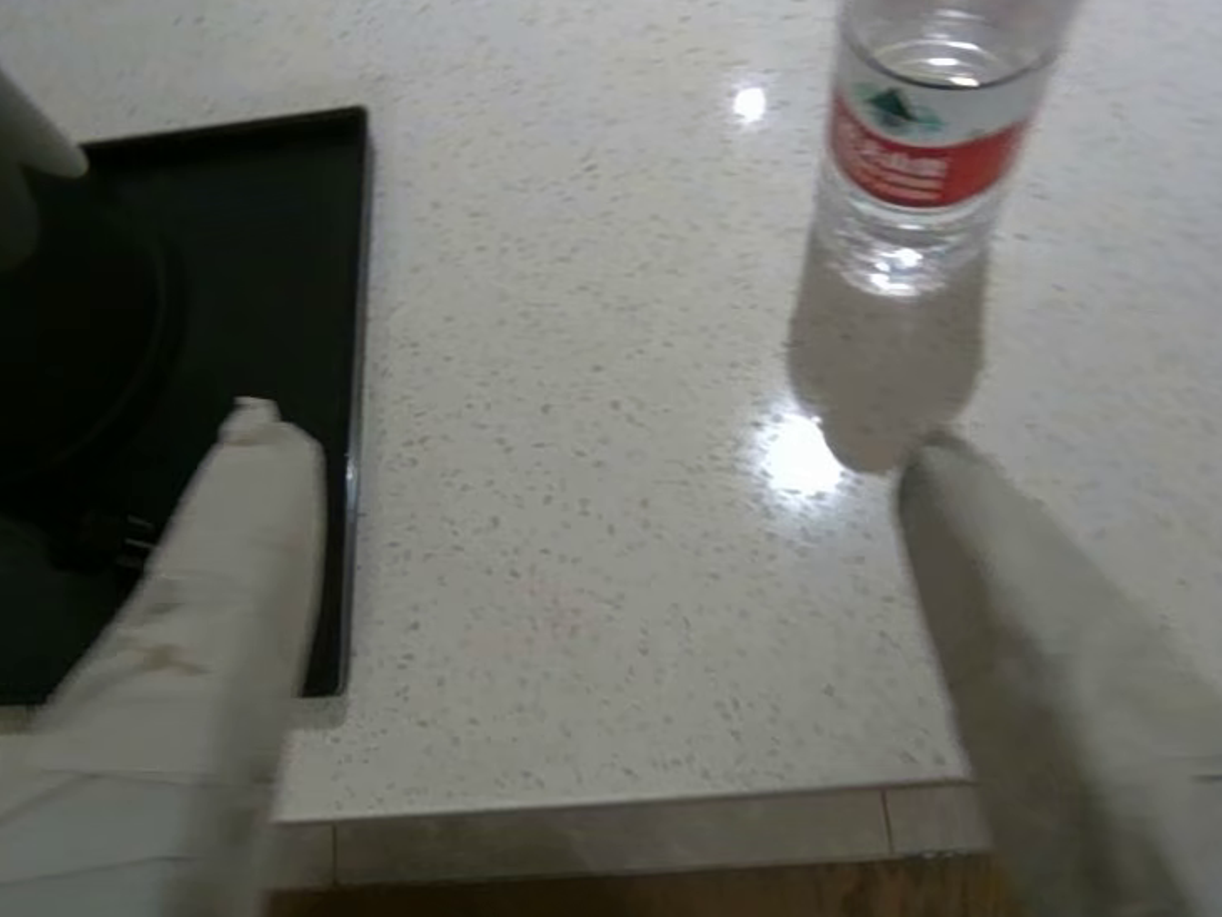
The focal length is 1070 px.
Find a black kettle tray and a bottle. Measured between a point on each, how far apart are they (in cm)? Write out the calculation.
Black kettle tray: pixel (254, 187), depth: about 44.9 cm
Bottle: pixel (959, 7), depth: about 25.9 cm
Gap in the image plane: about 22.0 cm
Depth gap = 44.9 - 25.9 = 19.0 cm
Total distance = sqrt(gap in the image plane^2 + depth gap^2) = sqrt(22.0^2 + 19.0^2) = 29.1 cm
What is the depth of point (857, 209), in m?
0.346
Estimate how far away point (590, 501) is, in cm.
38.9
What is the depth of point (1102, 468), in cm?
35.7
